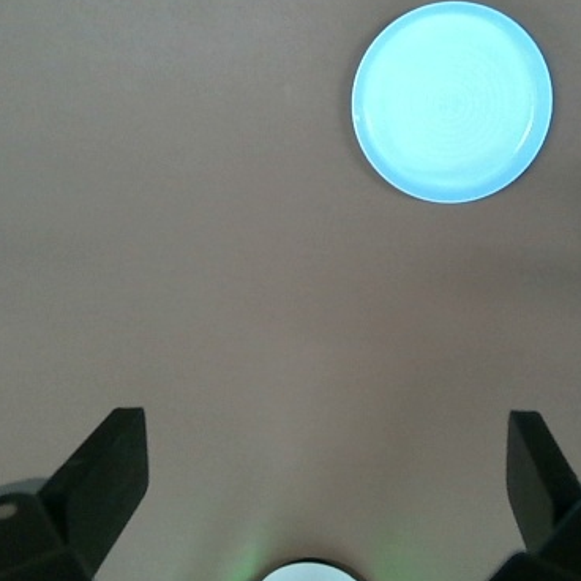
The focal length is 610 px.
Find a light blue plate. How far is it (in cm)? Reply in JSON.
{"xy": [452, 87], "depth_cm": 58.0}
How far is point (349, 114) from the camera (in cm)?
59.8
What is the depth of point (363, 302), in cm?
63.6
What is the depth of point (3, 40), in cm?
60.3
